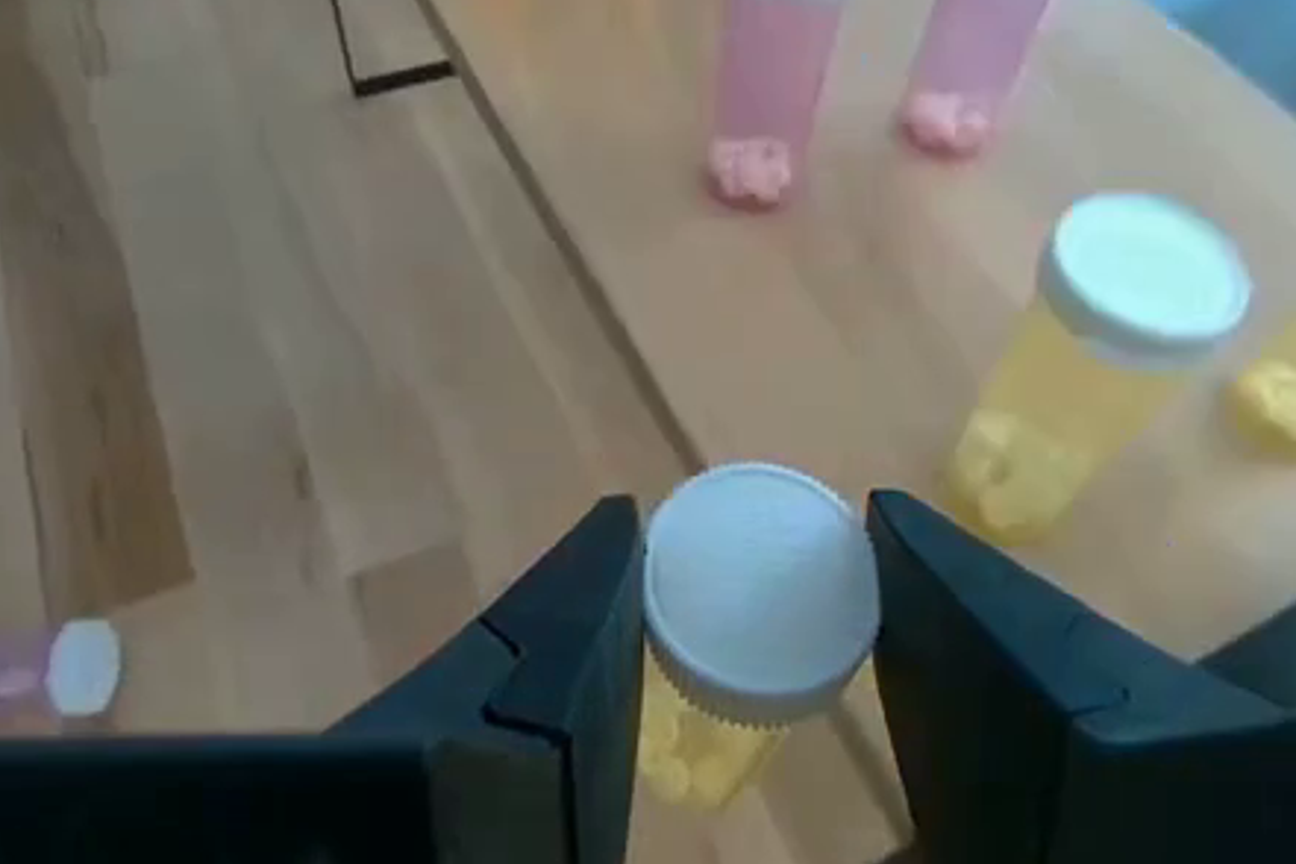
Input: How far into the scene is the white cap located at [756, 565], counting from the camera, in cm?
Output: 9.5
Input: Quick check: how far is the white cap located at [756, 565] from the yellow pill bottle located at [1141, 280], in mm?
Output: 71
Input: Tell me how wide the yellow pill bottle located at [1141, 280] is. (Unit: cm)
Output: 2.4
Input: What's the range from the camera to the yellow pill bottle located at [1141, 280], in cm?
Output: 12.7
